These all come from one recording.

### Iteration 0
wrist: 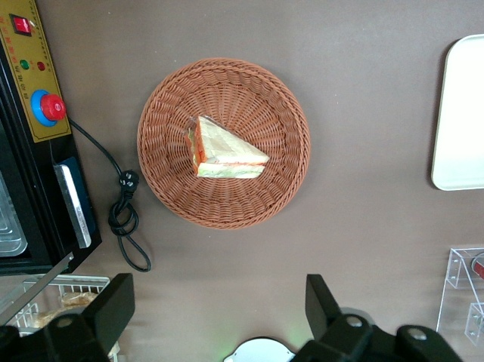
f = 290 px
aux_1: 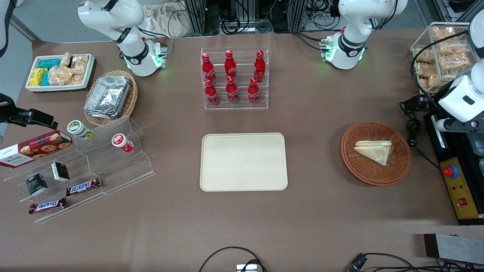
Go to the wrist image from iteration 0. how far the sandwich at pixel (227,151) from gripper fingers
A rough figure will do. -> 309 millimetres in a straight line.

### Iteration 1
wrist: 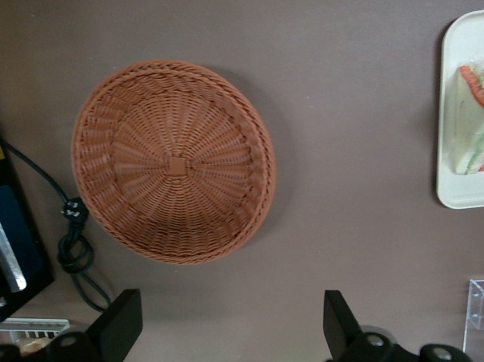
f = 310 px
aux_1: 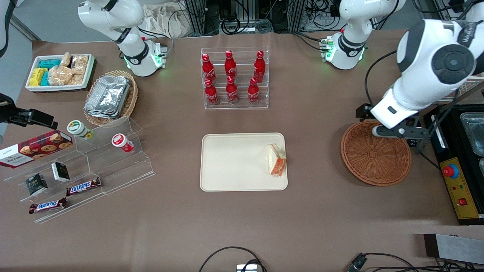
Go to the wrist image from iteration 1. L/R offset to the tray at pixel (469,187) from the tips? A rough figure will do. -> Roughly 331 millimetres to the right.
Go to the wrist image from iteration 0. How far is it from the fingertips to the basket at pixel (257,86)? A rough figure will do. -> Close to 387 millimetres.
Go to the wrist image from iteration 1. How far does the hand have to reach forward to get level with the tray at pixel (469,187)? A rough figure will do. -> 303 millimetres along the approach axis.
